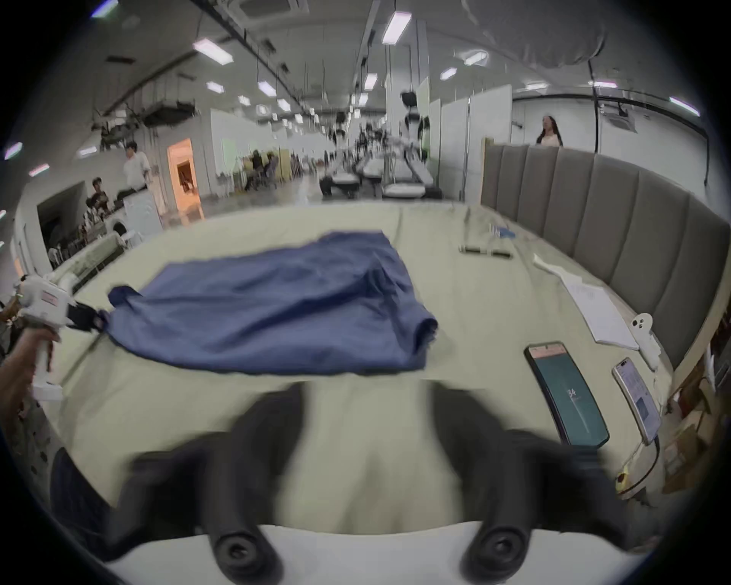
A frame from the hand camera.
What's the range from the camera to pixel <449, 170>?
Approximately 3.209 meters
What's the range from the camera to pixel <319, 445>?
Approximately 0.152 meters
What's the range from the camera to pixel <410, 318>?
Approximately 0.235 meters
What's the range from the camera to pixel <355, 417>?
Approximately 0.175 meters
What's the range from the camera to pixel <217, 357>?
Approximately 0.214 meters
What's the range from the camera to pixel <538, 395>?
Approximately 0.172 meters
